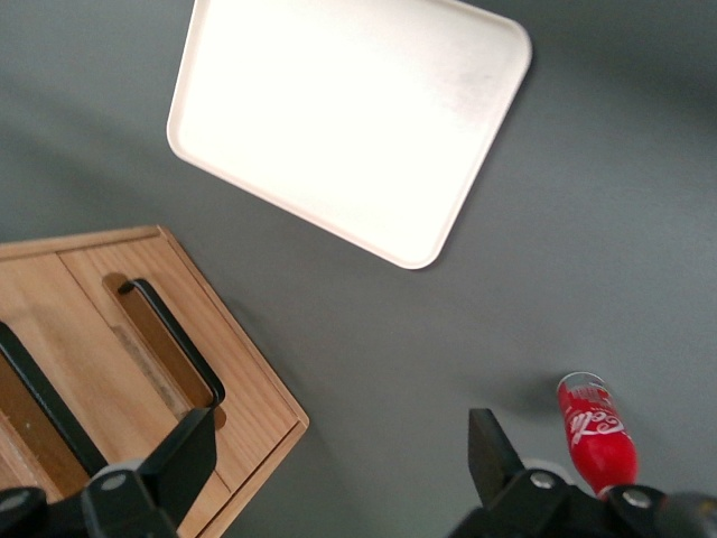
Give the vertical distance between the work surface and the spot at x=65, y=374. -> Its height is 9.1 inches.
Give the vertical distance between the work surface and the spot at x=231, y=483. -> It's 6.4 inches up.
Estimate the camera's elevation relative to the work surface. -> It's 18.9 inches up.
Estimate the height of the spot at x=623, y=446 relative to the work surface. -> Its height is 4.9 inches.
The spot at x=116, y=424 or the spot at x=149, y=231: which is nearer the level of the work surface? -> It's the spot at x=149, y=231.
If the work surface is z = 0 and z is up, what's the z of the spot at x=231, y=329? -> It's 0.7 inches up.
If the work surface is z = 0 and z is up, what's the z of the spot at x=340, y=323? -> Its height is 0.0 inches.
